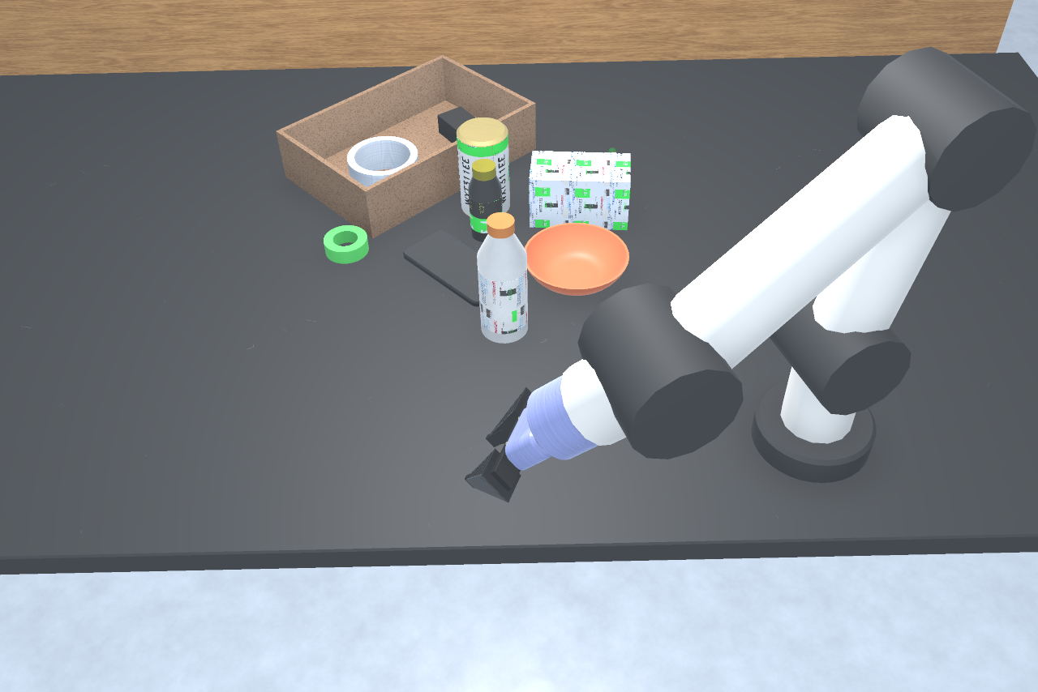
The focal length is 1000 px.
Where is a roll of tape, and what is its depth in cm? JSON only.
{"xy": [347, 251], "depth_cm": 126.4}
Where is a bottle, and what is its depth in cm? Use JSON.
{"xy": [483, 196], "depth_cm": 125.2}
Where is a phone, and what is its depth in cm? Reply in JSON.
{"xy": [448, 263], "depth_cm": 126.0}
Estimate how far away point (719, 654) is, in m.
1.596
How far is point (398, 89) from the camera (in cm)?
147.6
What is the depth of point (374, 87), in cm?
144.5
